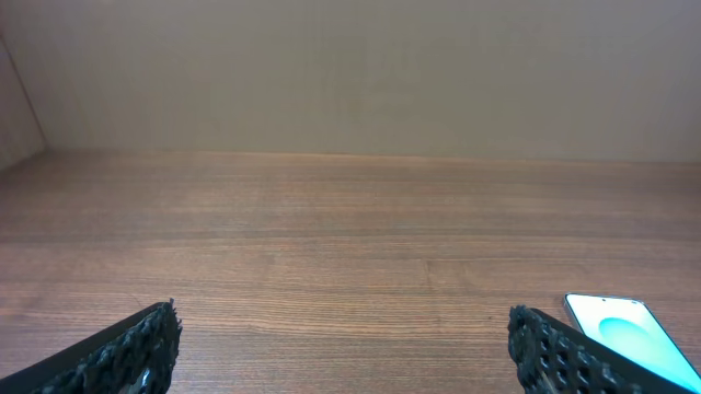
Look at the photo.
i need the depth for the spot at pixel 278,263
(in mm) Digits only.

377

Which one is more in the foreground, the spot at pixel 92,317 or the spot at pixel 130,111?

spot at pixel 92,317

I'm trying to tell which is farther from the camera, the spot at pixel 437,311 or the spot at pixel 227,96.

spot at pixel 227,96

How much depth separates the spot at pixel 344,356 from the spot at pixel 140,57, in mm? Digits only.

274

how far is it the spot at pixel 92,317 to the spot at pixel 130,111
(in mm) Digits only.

413

